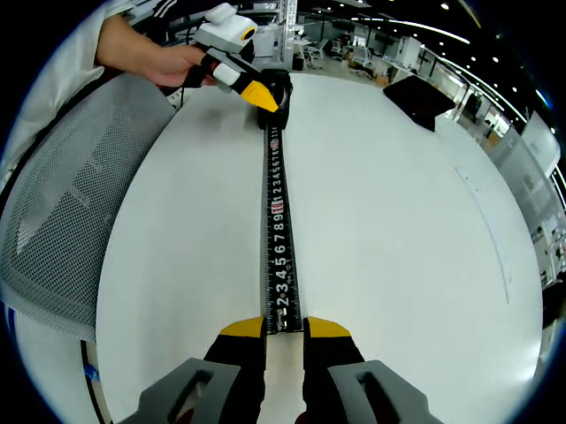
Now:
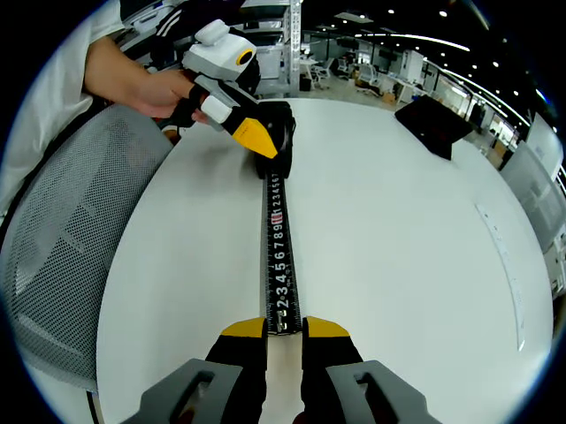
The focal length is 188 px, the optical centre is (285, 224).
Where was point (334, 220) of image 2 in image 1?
[327, 162]
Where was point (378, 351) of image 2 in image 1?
[373, 266]
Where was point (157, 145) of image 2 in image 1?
[163, 110]
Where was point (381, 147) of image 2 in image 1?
[369, 114]
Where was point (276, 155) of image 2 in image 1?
[276, 109]
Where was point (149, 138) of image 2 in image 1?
[155, 104]
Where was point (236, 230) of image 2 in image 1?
[244, 168]
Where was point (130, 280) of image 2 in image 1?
[141, 218]
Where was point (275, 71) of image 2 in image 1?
[269, 49]
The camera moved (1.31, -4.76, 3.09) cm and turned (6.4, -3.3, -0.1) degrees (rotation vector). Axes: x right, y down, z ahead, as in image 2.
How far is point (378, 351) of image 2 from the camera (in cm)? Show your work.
In image 1: (373, 266)
Lens distortion: too large to triangulate
Estimated depth: about 11.3 cm
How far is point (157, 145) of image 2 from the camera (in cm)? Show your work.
In image 1: (163, 110)
Lens distortion: too large to triangulate
Estimated depth: about 27.8 cm
